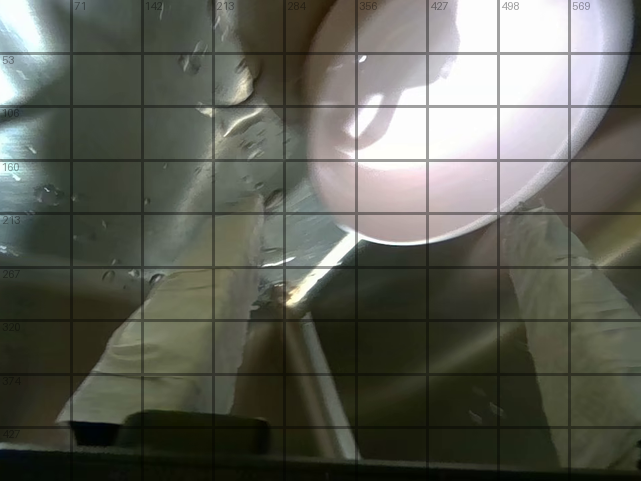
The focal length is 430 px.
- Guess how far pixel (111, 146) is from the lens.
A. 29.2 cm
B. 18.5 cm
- B
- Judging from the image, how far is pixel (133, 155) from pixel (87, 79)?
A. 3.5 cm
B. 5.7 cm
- A
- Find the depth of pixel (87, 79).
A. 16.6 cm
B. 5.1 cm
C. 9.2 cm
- A
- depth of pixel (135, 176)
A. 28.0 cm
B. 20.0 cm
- B
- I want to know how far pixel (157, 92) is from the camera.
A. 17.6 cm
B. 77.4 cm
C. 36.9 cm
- A
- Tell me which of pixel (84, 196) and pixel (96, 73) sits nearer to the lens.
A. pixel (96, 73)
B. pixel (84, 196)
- A
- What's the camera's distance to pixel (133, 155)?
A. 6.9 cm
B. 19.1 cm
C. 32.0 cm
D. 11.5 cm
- B
